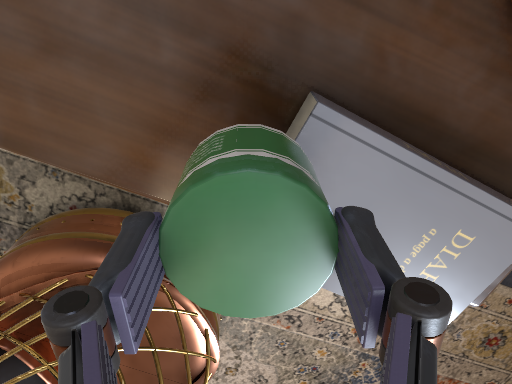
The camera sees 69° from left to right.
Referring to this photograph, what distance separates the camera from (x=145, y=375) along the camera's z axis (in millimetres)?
868

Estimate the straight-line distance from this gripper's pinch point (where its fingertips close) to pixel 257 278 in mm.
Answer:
12

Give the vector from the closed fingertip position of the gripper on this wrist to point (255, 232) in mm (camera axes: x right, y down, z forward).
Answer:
(2, -8, -4)

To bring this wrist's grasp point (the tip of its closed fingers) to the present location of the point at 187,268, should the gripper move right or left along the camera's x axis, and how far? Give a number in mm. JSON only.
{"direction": "left", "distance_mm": 23}

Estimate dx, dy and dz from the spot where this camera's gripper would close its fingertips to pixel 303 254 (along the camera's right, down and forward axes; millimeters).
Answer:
(20, 1, 0)

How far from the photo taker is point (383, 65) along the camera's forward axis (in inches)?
8.59

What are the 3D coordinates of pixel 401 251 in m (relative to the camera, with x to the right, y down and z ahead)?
(0.096, 0.039, 0.245)

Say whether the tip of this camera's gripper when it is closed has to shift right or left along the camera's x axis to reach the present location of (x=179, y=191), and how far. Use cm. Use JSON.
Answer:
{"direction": "left", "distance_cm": 2.4}

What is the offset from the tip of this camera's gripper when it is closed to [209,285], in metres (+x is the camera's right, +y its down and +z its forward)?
(-0.015, 0.014, 0.006)

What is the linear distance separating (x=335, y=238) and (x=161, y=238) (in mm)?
61

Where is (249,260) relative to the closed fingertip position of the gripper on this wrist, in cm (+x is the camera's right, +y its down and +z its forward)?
(0.0, 0.3, 0.1)

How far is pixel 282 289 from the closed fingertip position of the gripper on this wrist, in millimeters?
22

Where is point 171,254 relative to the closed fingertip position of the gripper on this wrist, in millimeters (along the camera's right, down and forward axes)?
(-28, 1, -1)

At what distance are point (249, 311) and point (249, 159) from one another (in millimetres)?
62

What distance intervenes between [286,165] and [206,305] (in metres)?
0.063

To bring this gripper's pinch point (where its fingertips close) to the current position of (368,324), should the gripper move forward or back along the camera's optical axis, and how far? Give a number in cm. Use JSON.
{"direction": "back", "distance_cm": 2.9}

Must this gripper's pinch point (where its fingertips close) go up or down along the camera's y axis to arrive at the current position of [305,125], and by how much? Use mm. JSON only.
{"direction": "up", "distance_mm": 58}

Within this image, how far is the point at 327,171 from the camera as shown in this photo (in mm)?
218

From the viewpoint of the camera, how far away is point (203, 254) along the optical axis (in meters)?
0.134

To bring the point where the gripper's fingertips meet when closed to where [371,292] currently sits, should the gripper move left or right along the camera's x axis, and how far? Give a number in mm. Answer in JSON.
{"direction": "right", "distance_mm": 34}
